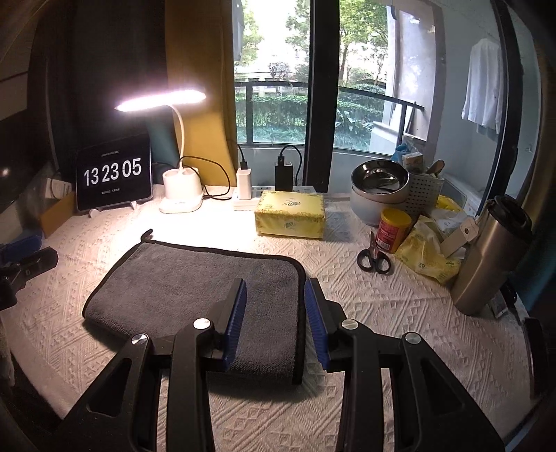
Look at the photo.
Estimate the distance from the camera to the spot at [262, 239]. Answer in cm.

38

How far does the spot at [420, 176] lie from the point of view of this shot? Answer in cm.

36

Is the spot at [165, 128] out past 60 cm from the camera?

nope

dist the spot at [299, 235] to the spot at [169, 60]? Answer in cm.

46

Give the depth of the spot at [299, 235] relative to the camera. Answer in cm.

37

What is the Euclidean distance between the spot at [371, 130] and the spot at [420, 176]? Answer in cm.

213

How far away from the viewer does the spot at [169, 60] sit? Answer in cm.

31

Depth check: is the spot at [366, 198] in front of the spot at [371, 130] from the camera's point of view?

yep

